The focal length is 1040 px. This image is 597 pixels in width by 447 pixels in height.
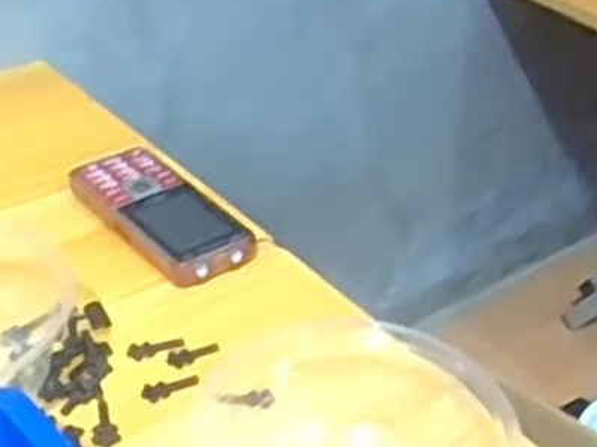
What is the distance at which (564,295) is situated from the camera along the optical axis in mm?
1463

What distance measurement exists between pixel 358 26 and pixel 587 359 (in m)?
0.593

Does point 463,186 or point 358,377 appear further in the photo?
point 463,186

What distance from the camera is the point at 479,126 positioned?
1.271 m

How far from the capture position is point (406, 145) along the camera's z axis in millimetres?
1214

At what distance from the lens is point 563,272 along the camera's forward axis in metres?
1.510

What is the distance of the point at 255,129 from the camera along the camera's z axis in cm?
103.5

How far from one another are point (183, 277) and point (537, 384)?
2.913ft

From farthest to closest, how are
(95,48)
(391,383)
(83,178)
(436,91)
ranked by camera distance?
(436,91), (95,48), (83,178), (391,383)

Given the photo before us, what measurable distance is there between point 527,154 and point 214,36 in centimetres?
55.5

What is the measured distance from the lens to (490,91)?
1.244 meters

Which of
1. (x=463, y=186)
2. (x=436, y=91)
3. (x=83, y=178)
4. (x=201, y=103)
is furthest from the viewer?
(x=463, y=186)

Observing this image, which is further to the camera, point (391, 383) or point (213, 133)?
point (213, 133)

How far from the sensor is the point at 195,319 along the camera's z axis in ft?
1.890

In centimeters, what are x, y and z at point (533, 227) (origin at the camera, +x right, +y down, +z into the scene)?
(33.5, 0.6, 146.0)

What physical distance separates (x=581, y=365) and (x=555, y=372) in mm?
36

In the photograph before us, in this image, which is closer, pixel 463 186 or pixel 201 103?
pixel 201 103

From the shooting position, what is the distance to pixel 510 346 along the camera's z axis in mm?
1415

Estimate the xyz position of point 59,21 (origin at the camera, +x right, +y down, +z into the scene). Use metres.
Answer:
(-0.189, -0.160, 0.840)

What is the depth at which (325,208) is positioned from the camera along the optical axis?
1.172 m

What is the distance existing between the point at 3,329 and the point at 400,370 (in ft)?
0.691

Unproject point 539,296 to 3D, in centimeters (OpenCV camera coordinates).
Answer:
(34.7, 10.5, 147.2)

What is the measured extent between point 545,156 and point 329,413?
941 millimetres
